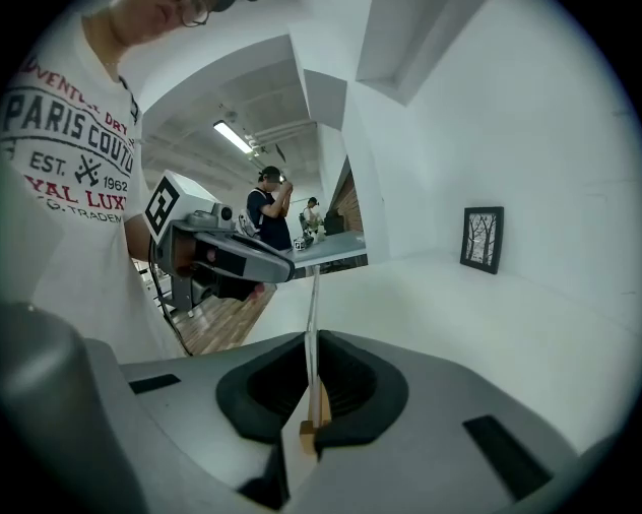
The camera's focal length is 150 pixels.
For this image, determine the depth of point (x=230, y=342). Answer: Its depth is about 4.4 ft.
From where the camera sits, does point (x=204, y=181) lie nearer than point (x=416, y=272)? Answer: no
camera to point (x=281, y=267) distance pls Answer: Close to 0.5 ft.
What's the range from the camera to point (x=379, y=249)? Answer: That's 2.2 ft.
At what distance from the camera does point (x=273, y=208) appear? Answer: About 4.0 ft.
Does point (x=226, y=156) lie beyond 20 ft of the camera? Answer: no
